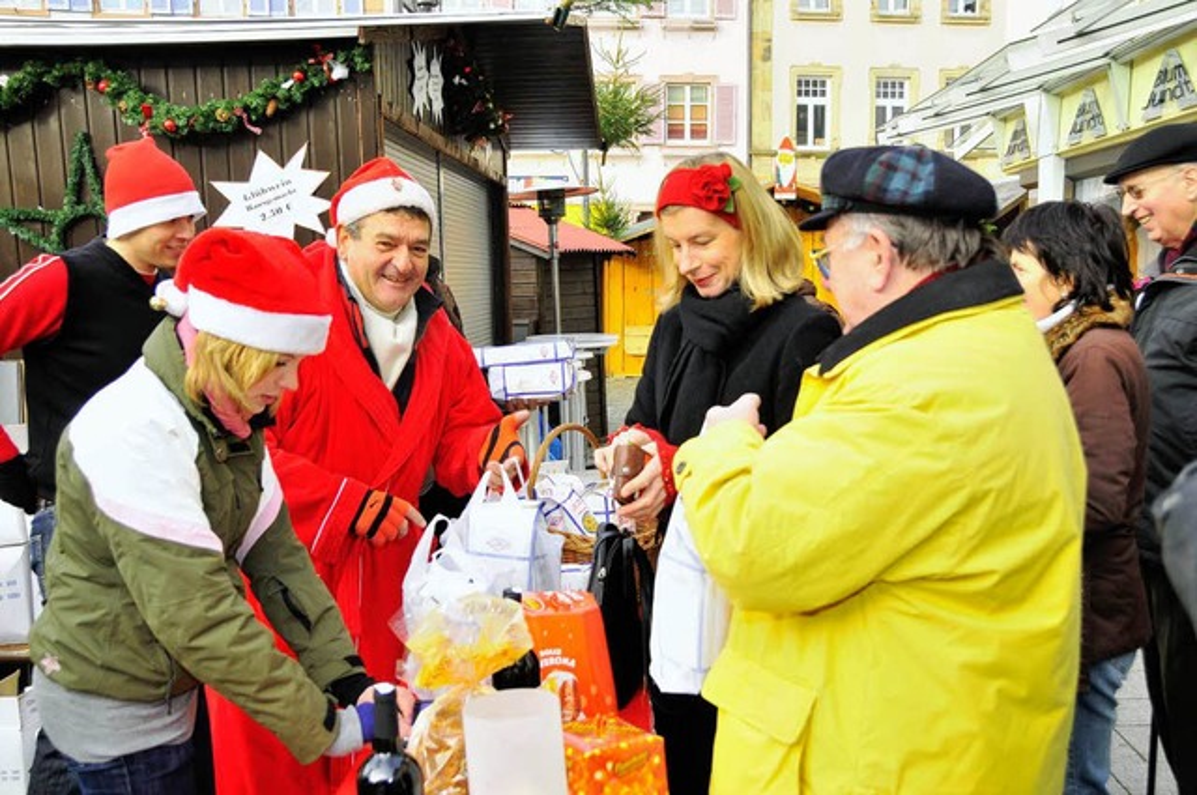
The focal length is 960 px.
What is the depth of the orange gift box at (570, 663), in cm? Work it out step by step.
Opposite edges: (557, 591), (583, 719)
Physical size ~ 26.3 cm
Apparent size = sqrt((583 - 557)**2 + (719 - 591)**2) = 131 px
Depth = focal length * physical size / apparent size = 960 * 26.3 / 131 = 192.7 cm
